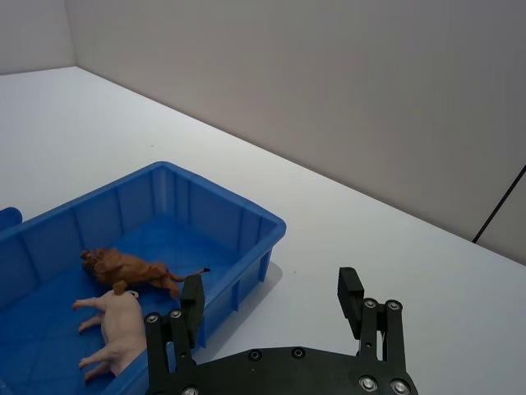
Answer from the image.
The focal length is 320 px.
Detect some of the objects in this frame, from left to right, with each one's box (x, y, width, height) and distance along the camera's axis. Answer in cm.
blue plastic bin: [0, 162, 286, 233], 40.7 cm
brown lion figurine: [81, 248, 106, 51], 29.1 cm

